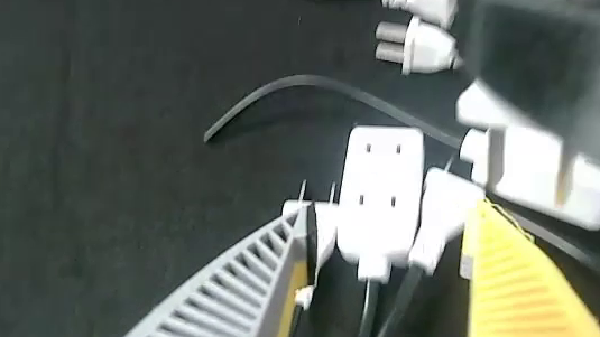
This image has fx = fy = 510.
Q: Not the length, the width: how wide is the white outlet socket at <381, 181>? Roughly is fine.
A: approximately 30 mm
Q: The white outlet socket at <381, 181> length? Roughly is fine.
A: approximately 61 mm
Q: Can you tell how far the white outlet socket at <381, 181> is from the camera? Roughly is fine.
A: approximately 200 mm
